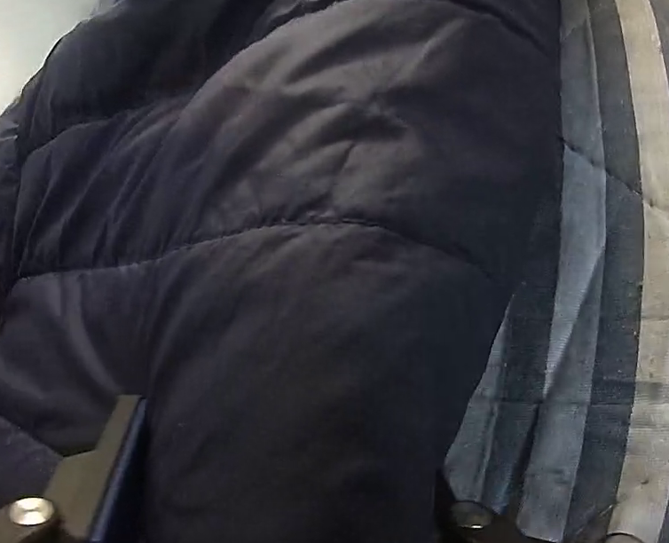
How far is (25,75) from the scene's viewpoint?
1.647 ft

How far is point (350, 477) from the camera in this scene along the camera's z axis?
8.1 cm

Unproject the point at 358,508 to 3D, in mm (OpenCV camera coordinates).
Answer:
(5, 36, 79)

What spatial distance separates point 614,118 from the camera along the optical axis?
133mm

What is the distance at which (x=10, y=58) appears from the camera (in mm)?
485

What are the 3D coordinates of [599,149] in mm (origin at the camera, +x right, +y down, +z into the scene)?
(72, -31, 133)

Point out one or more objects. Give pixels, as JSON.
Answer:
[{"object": "navy puffer jacket", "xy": [309, 145]}]

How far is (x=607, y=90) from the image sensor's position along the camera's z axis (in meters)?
0.137

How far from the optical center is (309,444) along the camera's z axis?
0.083m

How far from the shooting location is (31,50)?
19.88 inches

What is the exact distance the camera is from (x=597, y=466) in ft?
0.348
